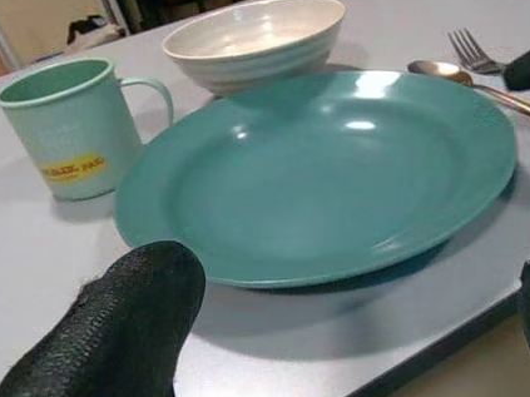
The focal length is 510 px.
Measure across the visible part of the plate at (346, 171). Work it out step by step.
Real span: about 21.3 cm
Opposite edges: (116, 221), (513, 136)
Span in pixels = sqrt((513 - 116)^2 + (221 - 136)^2) = 406 px
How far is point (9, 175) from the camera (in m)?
0.404
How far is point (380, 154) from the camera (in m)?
0.325
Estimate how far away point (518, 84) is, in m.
0.283
